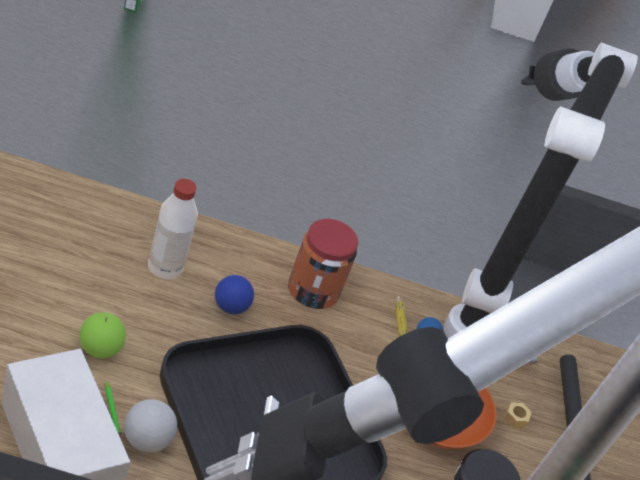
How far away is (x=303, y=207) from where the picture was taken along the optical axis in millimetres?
3237

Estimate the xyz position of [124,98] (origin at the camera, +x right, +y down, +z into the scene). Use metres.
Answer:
(-0.526, -0.380, 3.355)

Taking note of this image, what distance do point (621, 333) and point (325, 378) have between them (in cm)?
165.5

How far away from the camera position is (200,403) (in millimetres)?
1664

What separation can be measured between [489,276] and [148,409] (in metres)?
0.526

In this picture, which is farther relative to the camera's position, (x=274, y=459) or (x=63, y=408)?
(x=63, y=408)

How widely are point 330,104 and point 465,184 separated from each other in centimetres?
45.1

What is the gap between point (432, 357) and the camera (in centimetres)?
101.0

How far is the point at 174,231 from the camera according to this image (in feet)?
5.700

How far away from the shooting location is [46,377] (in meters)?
1.530

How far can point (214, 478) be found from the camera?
113.6 centimetres

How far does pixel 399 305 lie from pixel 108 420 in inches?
21.07

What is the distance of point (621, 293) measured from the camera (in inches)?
41.54

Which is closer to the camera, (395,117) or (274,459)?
(274,459)

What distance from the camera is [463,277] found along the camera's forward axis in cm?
320.9

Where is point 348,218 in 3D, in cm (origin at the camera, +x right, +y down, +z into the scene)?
(7.4, -5.6, 325.2)

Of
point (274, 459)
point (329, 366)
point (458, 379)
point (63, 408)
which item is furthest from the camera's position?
point (329, 366)

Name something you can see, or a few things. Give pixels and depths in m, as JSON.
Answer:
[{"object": "nut", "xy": [519, 411], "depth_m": 1.795}, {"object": "jar", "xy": [323, 263], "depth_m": 1.768}]
